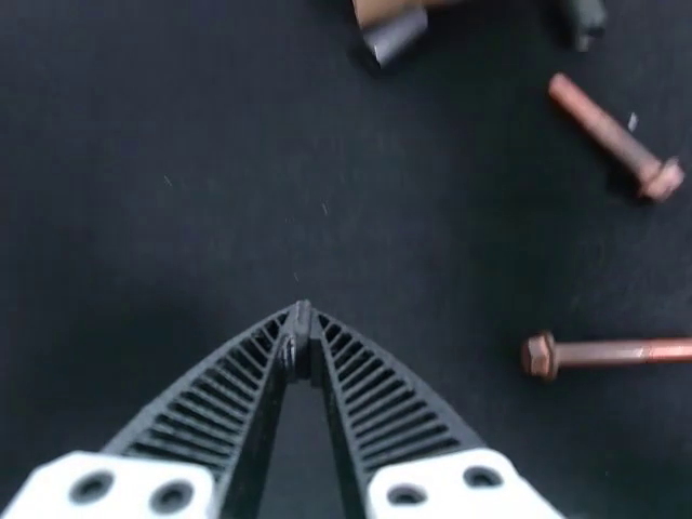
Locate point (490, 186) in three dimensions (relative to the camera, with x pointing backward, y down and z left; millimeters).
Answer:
(-223, -30, -70)

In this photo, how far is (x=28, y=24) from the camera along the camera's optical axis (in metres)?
0.28

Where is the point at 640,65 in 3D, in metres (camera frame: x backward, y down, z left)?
(-0.232, -0.088, -0.143)

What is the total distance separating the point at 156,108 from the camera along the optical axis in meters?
0.25

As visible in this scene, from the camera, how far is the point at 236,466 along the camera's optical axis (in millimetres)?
78

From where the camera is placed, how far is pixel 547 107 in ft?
0.76

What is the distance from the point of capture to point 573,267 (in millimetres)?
207

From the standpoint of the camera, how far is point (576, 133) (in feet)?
0.74

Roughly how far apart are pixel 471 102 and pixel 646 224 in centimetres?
9.3

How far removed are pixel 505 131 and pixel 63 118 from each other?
8.83 inches

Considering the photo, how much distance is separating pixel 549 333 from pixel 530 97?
112mm

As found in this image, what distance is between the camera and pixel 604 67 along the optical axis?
234 mm

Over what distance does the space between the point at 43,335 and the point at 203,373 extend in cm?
16.8

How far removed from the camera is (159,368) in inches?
8.40
